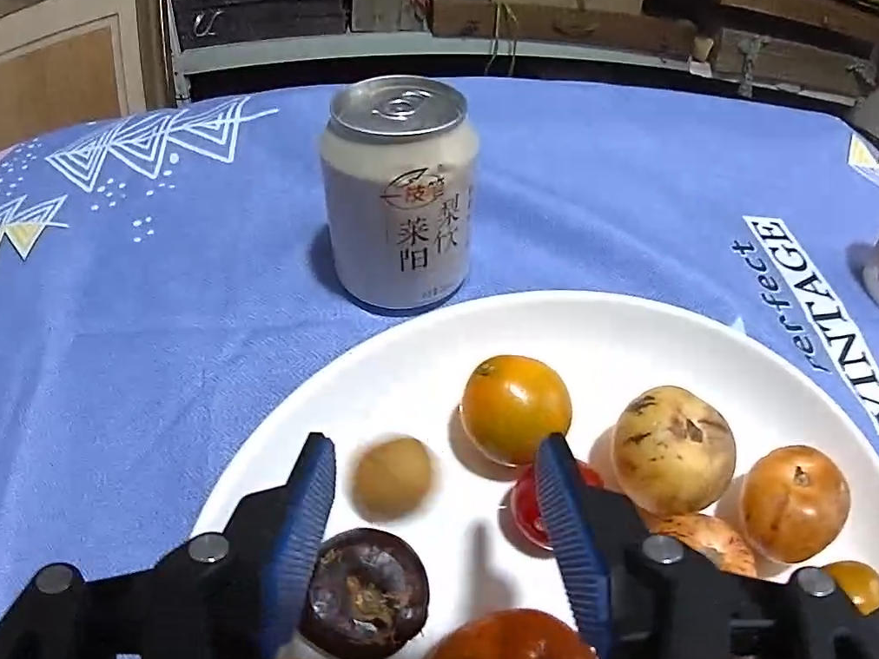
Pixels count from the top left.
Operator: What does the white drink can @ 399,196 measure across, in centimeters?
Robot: 6.0 cm
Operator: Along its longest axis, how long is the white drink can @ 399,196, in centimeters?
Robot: 10.1 cm
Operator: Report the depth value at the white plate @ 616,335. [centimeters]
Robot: 20.1 cm
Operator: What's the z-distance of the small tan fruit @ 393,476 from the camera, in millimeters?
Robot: 163 mm
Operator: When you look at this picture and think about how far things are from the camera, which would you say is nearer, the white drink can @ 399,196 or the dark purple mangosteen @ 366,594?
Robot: the dark purple mangosteen
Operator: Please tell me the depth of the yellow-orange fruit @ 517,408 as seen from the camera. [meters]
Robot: 0.164 m
